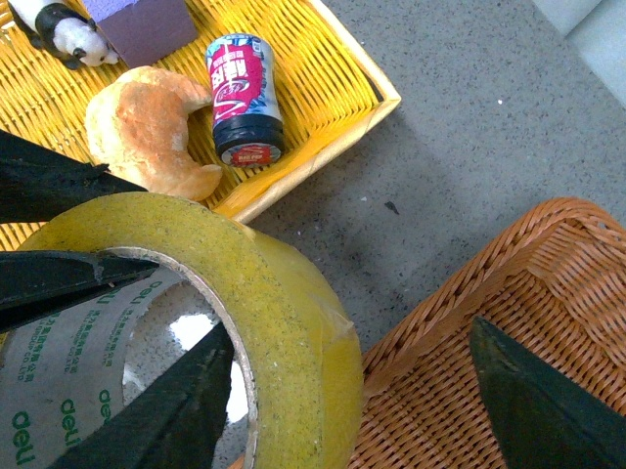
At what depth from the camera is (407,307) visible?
0.282 meters

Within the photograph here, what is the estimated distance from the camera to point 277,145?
0.253m

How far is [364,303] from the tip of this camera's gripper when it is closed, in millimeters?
186

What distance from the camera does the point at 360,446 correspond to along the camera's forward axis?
255 mm

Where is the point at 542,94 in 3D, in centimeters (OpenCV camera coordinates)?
(18.8, -12.0, 31.8)

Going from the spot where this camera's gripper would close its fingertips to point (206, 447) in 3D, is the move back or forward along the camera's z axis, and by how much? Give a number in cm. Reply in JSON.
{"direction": "back", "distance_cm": 2.0}

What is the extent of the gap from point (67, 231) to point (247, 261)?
0.174 feet

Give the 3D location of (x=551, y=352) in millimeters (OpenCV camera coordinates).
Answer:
(166, 79, 270)

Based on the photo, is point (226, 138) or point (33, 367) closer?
point (33, 367)

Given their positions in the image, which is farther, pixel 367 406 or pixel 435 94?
pixel 435 94

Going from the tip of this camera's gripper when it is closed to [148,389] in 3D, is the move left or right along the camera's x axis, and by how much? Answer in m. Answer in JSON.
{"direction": "left", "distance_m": 0.039}

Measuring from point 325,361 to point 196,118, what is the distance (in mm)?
249

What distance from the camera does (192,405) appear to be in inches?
2.87

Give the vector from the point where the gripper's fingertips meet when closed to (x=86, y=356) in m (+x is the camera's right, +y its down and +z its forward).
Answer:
(-0.087, 0.018, 0.034)

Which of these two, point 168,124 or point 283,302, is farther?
point 168,124

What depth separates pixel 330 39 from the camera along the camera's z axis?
0.833ft

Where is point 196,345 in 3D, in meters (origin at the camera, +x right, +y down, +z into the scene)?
(-0.025, 0.023, 0.084)

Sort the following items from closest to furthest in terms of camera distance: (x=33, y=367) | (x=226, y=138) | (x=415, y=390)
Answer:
(x=33, y=367)
(x=226, y=138)
(x=415, y=390)

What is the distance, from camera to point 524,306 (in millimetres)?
274

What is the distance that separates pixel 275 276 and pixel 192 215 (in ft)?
0.085

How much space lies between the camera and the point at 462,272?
0.731 ft

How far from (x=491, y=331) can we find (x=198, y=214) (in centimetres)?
7.5

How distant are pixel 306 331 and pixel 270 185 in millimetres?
158

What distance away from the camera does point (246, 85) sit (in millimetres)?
248

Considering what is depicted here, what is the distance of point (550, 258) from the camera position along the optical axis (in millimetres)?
259

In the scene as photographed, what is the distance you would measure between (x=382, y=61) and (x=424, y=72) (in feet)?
0.117

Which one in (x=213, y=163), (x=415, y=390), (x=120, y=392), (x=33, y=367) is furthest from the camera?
(x=213, y=163)
